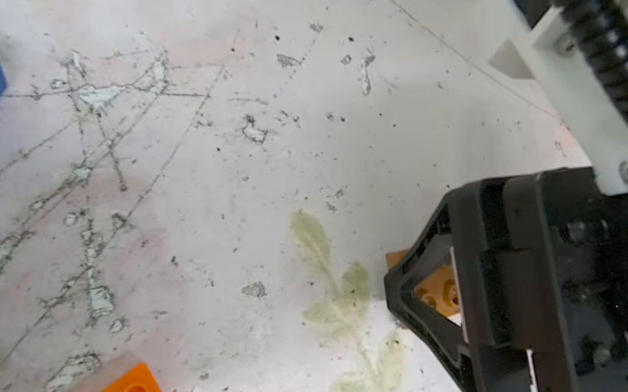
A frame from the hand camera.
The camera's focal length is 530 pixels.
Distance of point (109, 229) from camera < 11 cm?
no
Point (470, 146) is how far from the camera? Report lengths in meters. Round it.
about 0.28 m
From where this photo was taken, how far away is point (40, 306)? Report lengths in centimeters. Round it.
about 20 cm
